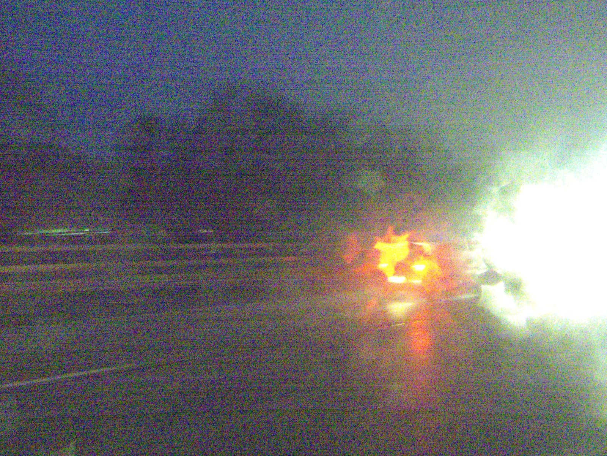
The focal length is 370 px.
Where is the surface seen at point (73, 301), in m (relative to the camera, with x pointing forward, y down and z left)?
(8.95, 1.65, 5.35)

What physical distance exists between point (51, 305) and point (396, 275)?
7748mm

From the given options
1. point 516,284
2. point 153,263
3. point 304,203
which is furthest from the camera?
point 304,203

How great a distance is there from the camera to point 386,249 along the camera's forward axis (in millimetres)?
8437

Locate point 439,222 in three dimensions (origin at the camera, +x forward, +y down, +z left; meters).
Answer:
(49.20, -0.70, -18.22)

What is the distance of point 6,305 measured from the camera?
27.3 ft

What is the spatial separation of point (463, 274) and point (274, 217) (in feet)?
121

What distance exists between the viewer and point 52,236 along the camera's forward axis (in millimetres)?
9994

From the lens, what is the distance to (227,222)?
44.7 m

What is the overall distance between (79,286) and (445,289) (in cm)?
865

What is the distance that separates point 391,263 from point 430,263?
119cm

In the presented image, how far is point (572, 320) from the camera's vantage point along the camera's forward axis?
6.19 m

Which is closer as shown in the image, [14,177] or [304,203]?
[14,177]

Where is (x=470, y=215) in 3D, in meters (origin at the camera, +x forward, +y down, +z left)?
(52.74, -1.71, -24.13)

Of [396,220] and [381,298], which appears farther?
[396,220]

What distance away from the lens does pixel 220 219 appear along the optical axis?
143ft

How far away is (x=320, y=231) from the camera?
43086mm

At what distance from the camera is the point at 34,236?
9.79 meters

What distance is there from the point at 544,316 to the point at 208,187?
142 ft

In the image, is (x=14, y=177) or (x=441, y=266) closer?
(x=441, y=266)

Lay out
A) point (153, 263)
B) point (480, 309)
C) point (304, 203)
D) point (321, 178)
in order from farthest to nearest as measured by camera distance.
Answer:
point (321, 178)
point (304, 203)
point (153, 263)
point (480, 309)

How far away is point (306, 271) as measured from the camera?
38.2 ft

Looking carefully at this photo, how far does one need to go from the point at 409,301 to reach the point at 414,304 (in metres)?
0.16
